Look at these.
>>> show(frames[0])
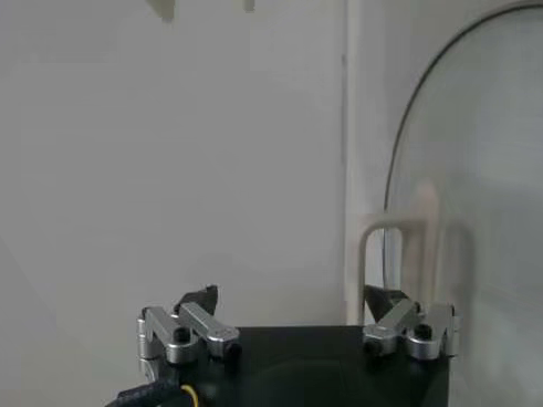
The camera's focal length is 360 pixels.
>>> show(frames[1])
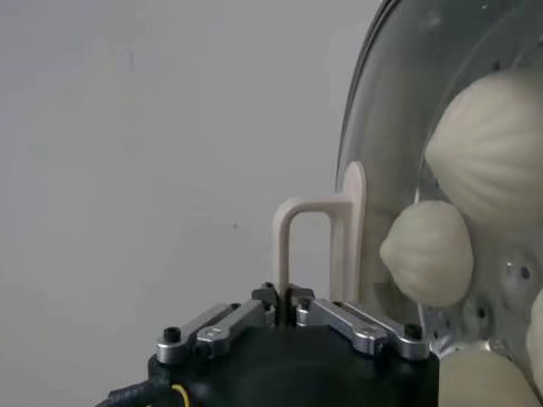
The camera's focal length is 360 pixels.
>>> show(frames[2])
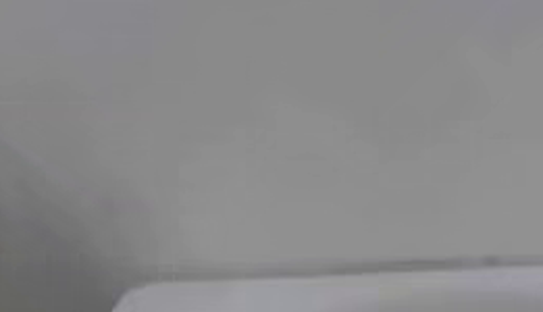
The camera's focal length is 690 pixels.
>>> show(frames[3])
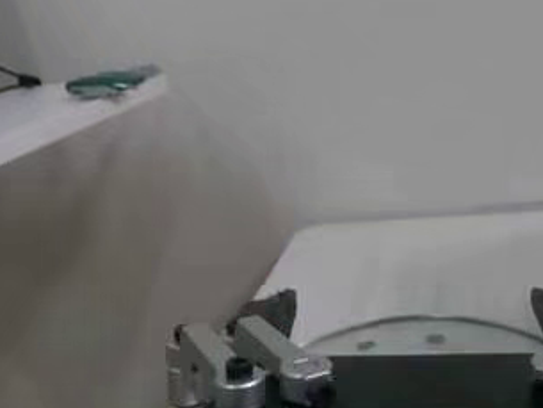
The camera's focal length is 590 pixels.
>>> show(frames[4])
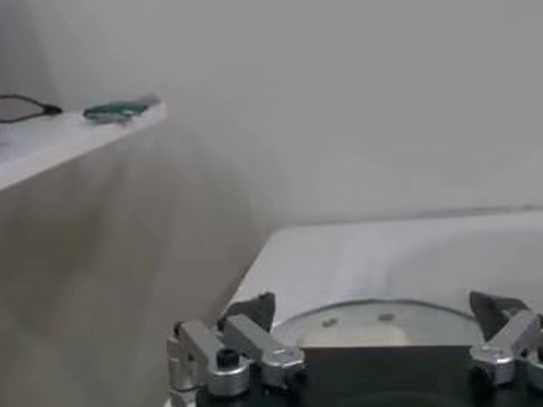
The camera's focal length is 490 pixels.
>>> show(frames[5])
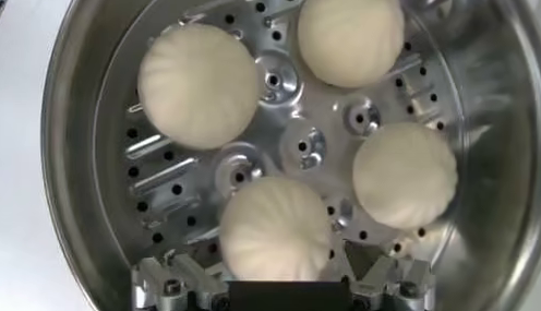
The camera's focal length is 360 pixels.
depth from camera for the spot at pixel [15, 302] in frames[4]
I'd say 93.7 cm.
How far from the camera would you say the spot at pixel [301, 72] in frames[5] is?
Looks like 26.1 cm.
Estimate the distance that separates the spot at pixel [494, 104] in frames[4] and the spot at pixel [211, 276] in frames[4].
Around 49.8 cm, point to point.
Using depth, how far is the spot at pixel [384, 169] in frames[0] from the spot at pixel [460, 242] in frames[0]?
Around 15.6 cm.
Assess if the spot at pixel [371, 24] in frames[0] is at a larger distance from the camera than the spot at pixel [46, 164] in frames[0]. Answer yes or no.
No.
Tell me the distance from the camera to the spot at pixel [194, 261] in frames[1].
49.8 cm or so.
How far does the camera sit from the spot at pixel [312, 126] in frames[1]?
It's 49.0 cm away.
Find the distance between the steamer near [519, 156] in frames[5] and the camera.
That's 23.1 cm.
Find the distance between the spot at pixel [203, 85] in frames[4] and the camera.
The spot at pixel [203, 85] in frames[4] sits about 68.9 cm away.
